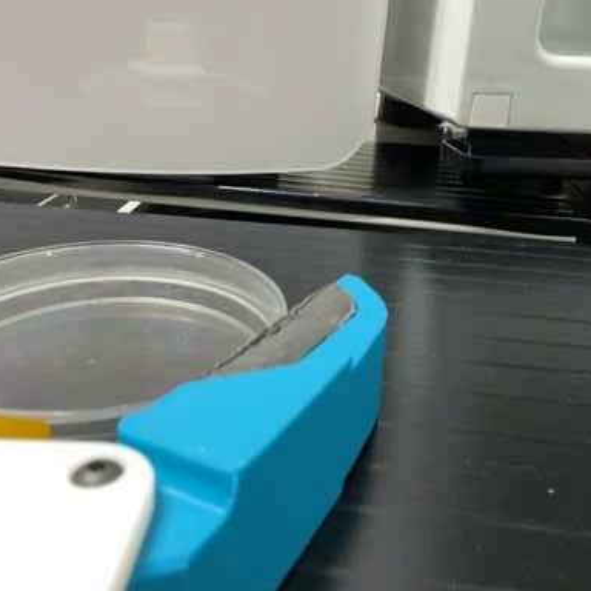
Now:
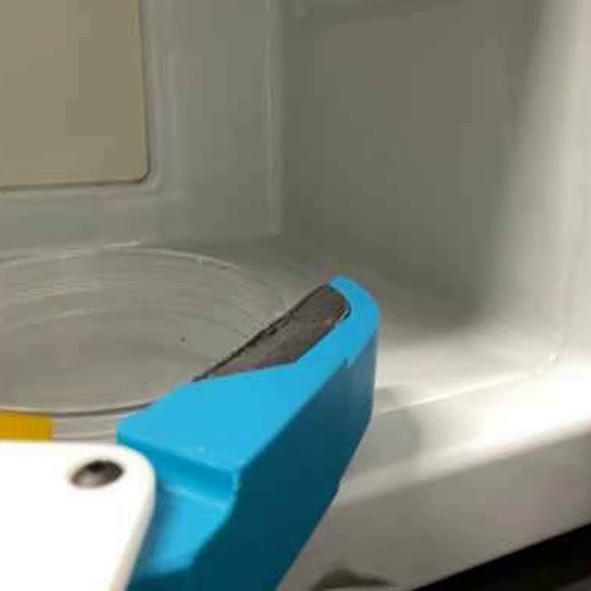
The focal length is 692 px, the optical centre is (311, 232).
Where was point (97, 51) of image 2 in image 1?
out of view
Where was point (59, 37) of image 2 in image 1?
out of view
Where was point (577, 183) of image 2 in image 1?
out of view
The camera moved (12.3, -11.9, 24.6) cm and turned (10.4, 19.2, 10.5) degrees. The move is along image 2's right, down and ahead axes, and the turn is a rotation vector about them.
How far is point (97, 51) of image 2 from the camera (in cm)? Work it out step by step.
In image 1: out of view, so can't triangulate
Estimated depth ≈ 38.9 cm
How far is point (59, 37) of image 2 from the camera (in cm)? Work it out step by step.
In image 1: out of view, so can't triangulate
Estimated depth ≈ 37.7 cm
